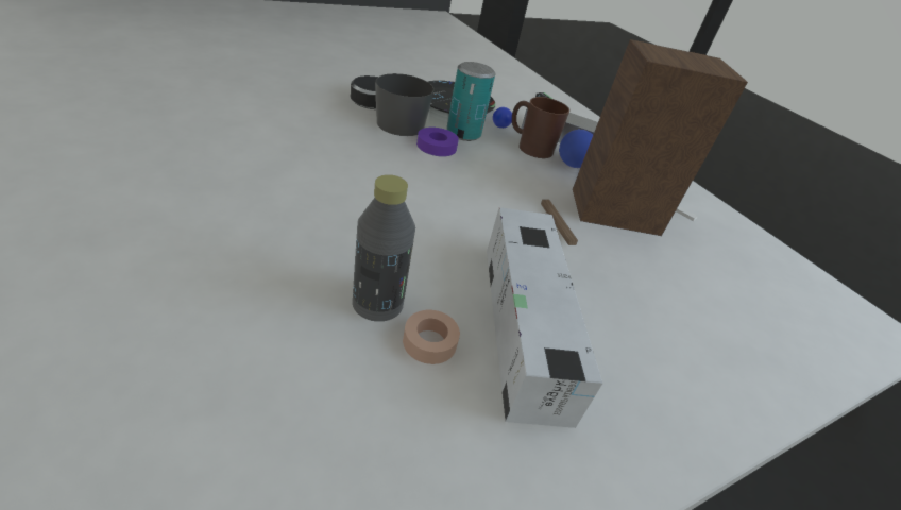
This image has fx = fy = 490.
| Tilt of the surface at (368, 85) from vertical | 88° |
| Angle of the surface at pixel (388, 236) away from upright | 26° |
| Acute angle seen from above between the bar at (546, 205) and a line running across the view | 75° |
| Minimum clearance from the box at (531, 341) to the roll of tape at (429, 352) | 0.044 metres |
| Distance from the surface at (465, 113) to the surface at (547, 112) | 0.139 metres |
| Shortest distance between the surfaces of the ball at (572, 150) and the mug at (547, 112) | 0.006 metres |
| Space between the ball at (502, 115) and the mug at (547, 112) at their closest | 0.019 metres |
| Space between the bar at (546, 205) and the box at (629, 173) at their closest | 0.034 metres |
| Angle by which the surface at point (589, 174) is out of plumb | 0° |
